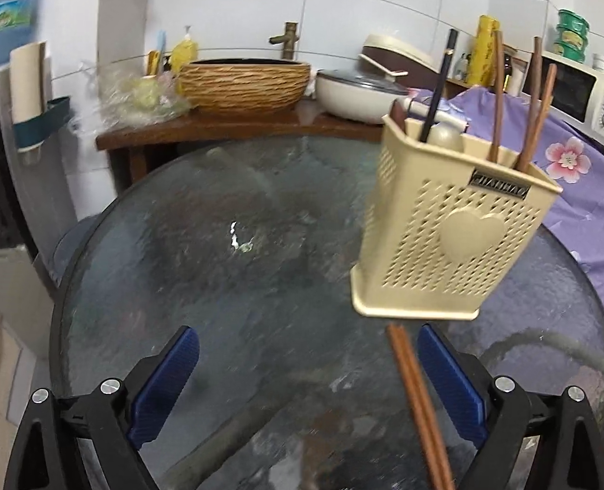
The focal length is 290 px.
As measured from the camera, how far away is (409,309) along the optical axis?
24.1 cm

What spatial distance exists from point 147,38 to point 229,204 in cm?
93.4

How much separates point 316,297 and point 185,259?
138 millimetres

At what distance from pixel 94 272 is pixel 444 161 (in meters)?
0.325

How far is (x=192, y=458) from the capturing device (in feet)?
0.449

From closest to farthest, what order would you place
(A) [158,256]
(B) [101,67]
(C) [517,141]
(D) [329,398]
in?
(D) [329,398] < (A) [158,256] < (B) [101,67] < (C) [517,141]

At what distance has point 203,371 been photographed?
190 mm

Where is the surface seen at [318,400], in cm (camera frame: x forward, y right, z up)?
(18.2, 1.1, -11.0)

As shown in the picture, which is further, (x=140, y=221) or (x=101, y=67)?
(x=101, y=67)

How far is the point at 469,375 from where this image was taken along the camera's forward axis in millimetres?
72

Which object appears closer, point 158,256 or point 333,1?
point 158,256

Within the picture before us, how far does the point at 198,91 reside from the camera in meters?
0.622

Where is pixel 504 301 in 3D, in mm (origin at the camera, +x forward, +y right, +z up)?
(271, 237, -66)

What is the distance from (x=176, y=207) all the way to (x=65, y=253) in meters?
0.534

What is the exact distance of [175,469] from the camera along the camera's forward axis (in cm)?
12.8

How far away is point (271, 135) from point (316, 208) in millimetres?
299

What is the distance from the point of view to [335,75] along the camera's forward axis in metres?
0.689

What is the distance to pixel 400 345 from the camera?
0.215 meters

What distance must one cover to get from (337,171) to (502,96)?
32.1 cm

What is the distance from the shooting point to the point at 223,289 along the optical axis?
0.254 metres

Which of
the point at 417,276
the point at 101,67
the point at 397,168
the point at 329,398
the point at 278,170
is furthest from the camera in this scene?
the point at 101,67

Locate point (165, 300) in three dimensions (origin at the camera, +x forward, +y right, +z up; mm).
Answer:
(235, -123, -50)

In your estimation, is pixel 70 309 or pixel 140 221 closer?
pixel 70 309
